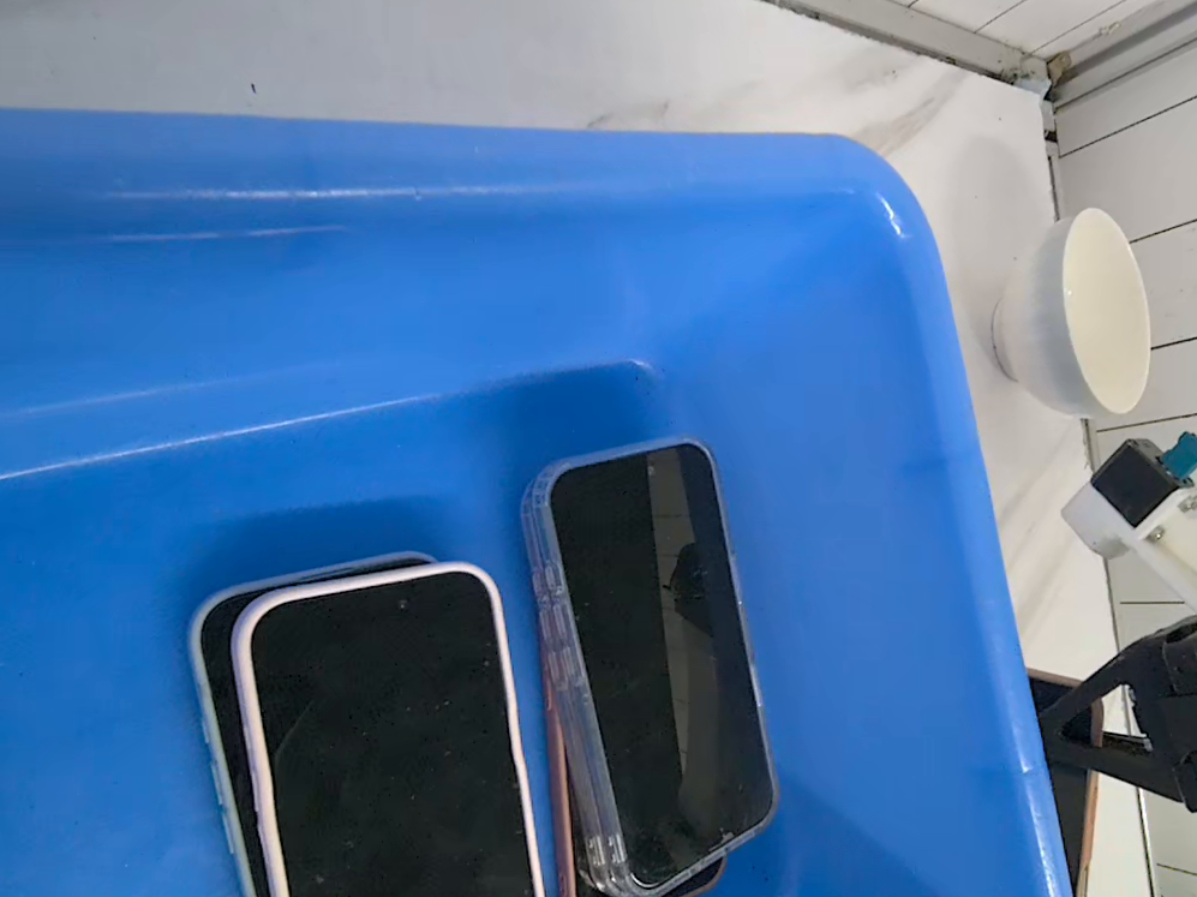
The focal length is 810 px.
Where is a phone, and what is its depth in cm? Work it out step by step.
Pixel: (372, 668)
Edge pixels: (265, 871), (532, 830)
Size in the image = √((532 − 265)² + (871 − 830)²) = 270 px
Real size ≈ 7.6 cm
Distance = focal length × real size / size in the image = 810 × 7.6 / 270 = 22.8 cm
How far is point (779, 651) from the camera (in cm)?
33.5
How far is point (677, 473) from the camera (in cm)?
30.8
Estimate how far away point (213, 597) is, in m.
0.233
